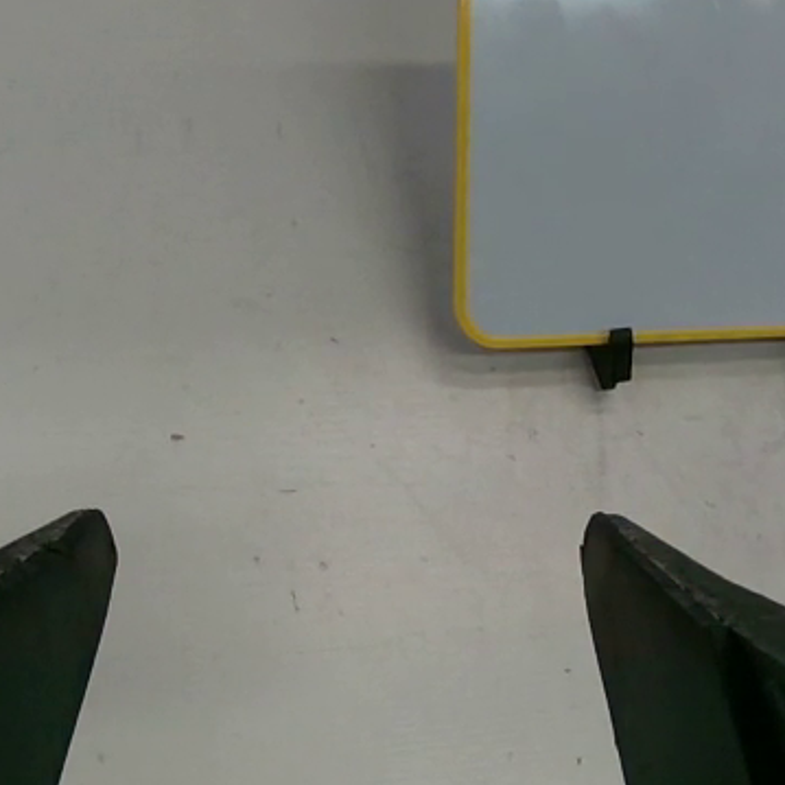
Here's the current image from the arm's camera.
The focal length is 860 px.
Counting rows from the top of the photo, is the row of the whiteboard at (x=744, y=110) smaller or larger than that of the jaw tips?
Smaller
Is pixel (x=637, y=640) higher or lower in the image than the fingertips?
Lower
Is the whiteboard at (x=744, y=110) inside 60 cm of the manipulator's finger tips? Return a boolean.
True
